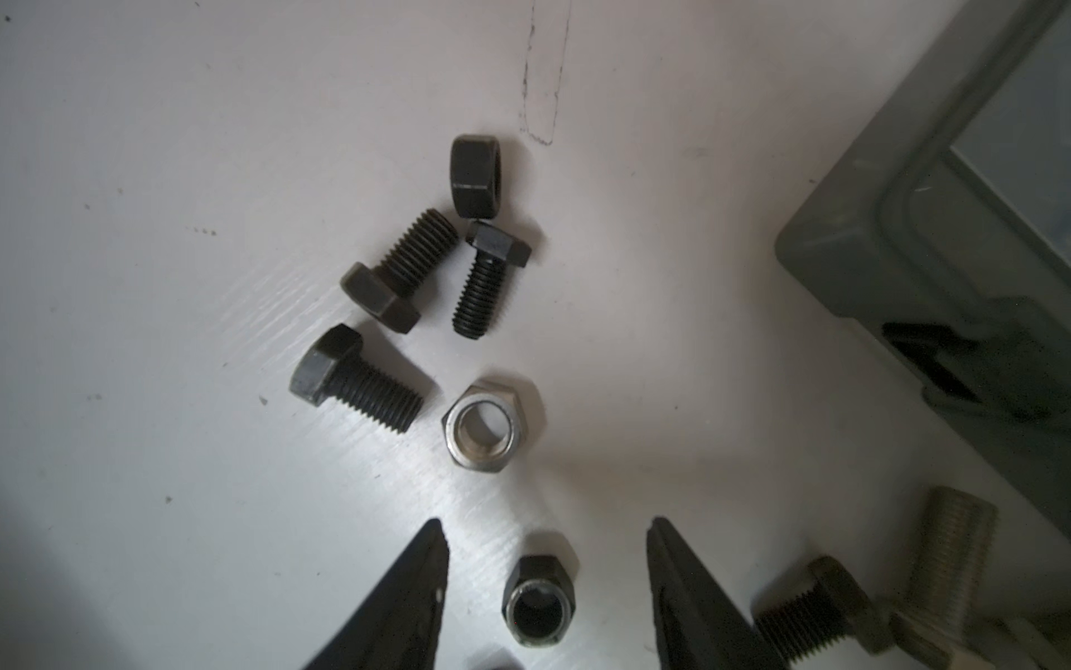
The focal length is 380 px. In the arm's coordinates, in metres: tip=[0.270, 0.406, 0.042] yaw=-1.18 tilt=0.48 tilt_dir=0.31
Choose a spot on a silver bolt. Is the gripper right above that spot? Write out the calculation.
Silver bolt: pixel (949, 557)
Going straight down, the gripper lands at: (537, 491)
Offset right in the picture ~ 0.132 m
Offset up in the picture ~ -0.015 m
Picture right, in the arm's axes = (cos(yaw), sin(yaw)) = (cos(-1.18), sin(-1.18)) = (0.381, -0.925)
Picture up, in the arm's axes = (-sin(yaw), cos(yaw)) = (0.925, 0.381)
Move = offset right * picture right + offset up * picture up = 0.132 * (0.381, -0.925) + (-0.015) * (0.925, 0.381) = (0.036, -0.128) m
Goal = tip + move = (0.270, 0.406) + (0.036, -0.128) = (0.306, 0.278) m
Distance to move = sqrt(0.036**2 + (-0.128)**2) = 0.133 m
Lined up (within 0.02 m)? 0.133 >= 0.02, so no
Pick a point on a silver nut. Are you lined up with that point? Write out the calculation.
Silver nut: pixel (483, 424)
Going straight down, the gripper lands at: (537, 491)
Offset right in the picture ~ -0.019 m
Offset up in the picture ~ 0.023 m
Picture right, in the arm's axes = (cos(yaw), sin(yaw)) = (cos(-1.18), sin(-1.18)) = (0.381, -0.925)
Picture up, in the arm's axes = (-sin(yaw), cos(yaw)) = (0.925, 0.381)
Move = offset right * picture right + offset up * picture up = -0.019 * (0.381, -0.925) + 0.023 * (0.925, 0.381) = (0.014, 0.026) m
Goal = tip + move = (0.270, 0.406) + (0.014, 0.026) = (0.284, 0.432) m
Distance to move = sqrt(0.014**2 + 0.026**2) = 0.030 m
Lined up (within 0.02 m)? 0.030 >= 0.02, so no
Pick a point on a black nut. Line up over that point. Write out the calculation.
Black nut: pixel (538, 599)
Going straight down, the gripper lands at: (537, 491)
Offset right in the picture ~ 0.000 m
Offset up in the picture ~ -0.028 m
Picture right, in the arm's axes = (cos(yaw), sin(yaw)) = (cos(-1.18), sin(-1.18)) = (0.381, -0.925)
Picture up, in the arm's axes = (-sin(yaw), cos(yaw)) = (0.925, 0.381)
Move = offset right * picture right + offset up * picture up = 0.000 * (0.381, -0.925) + (-0.028) * (0.925, 0.381) = (-0.026, -0.011) m
Goal = tip + move = (0.270, 0.406) + (-0.026, -0.011) = (0.244, 0.395) m
Distance to move = sqrt((-0.026)**2 + (-0.011)**2) = 0.028 m
Lined up already (within 0.02 m)? 0.028 >= 0.02, so no
